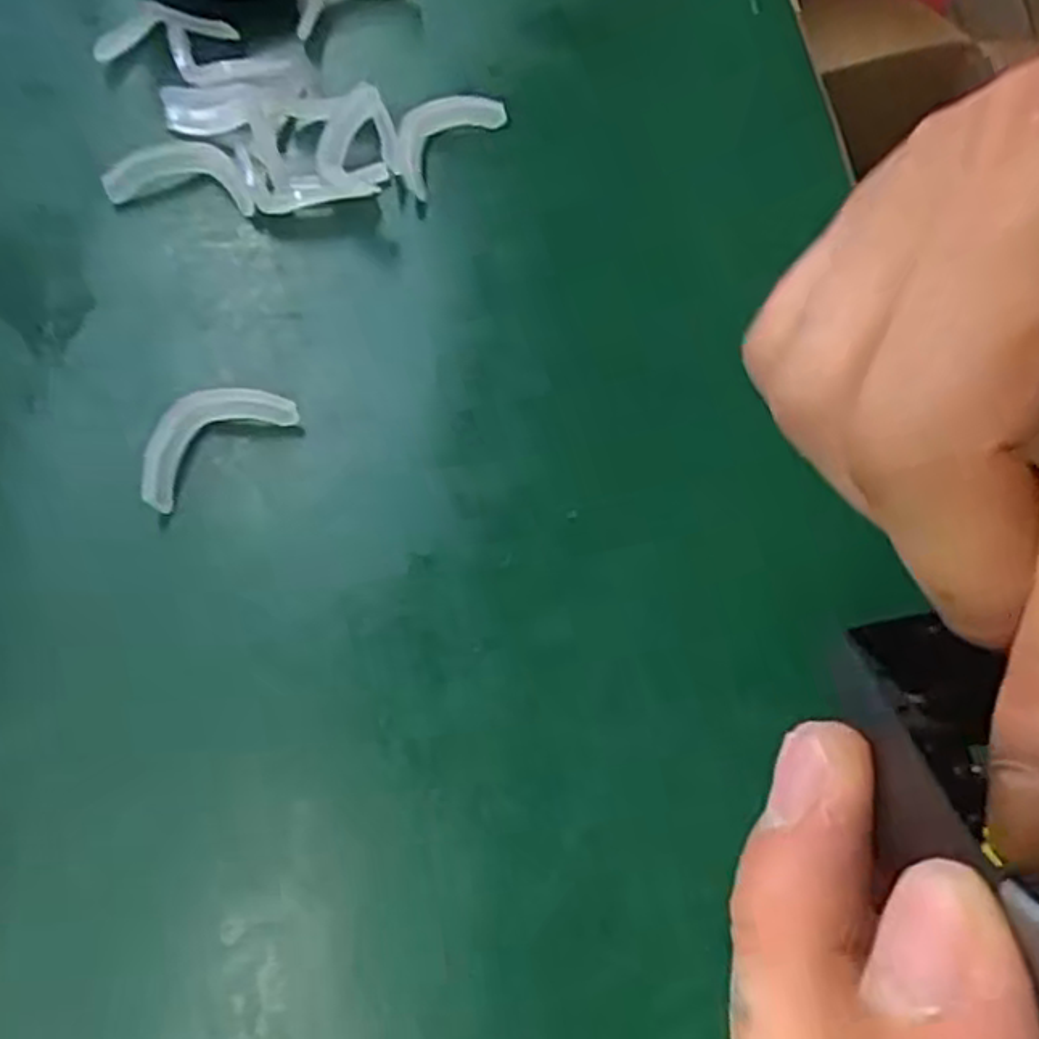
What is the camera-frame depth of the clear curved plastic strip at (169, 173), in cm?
31.9
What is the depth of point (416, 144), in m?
0.326
